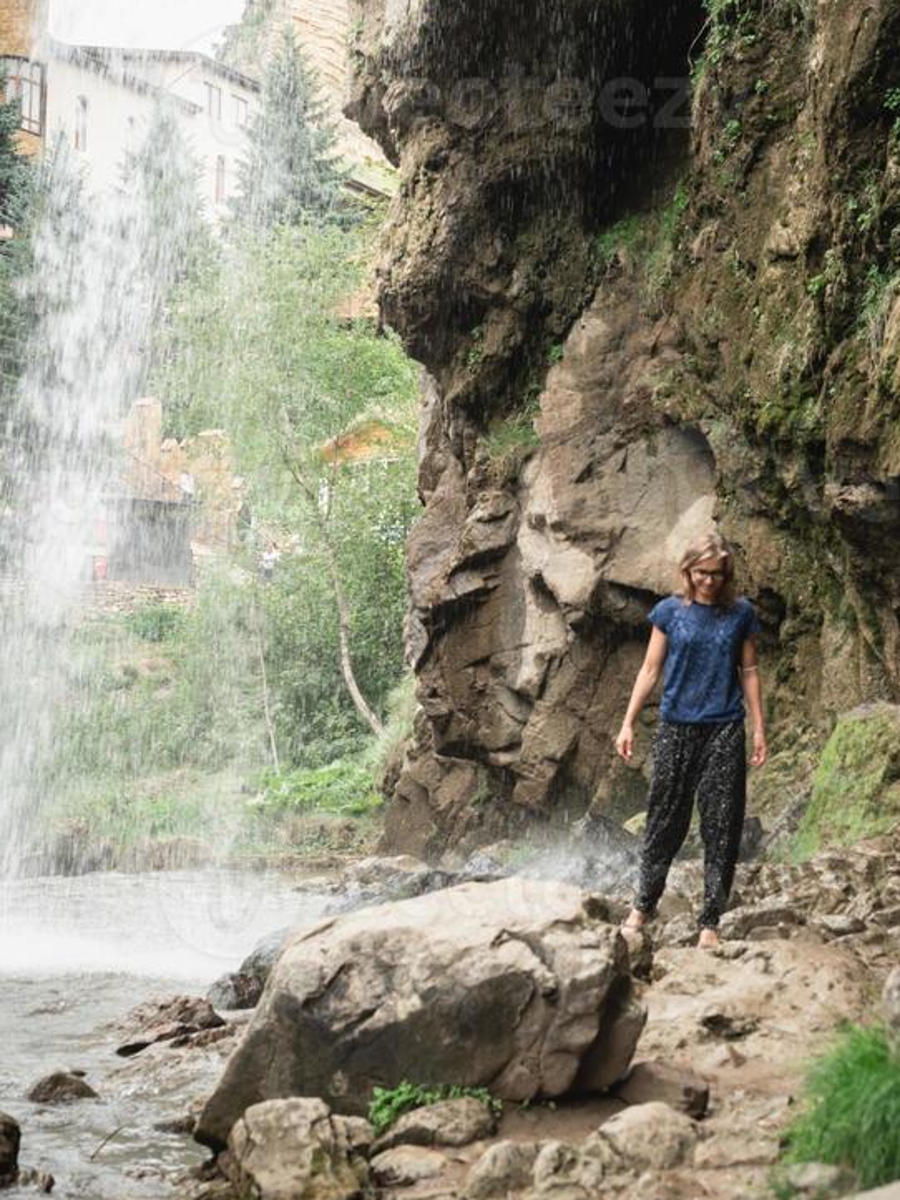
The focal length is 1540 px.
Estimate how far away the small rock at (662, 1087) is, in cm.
582.8
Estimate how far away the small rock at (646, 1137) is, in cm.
500.0
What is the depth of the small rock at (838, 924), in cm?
814.1
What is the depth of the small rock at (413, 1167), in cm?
532.0
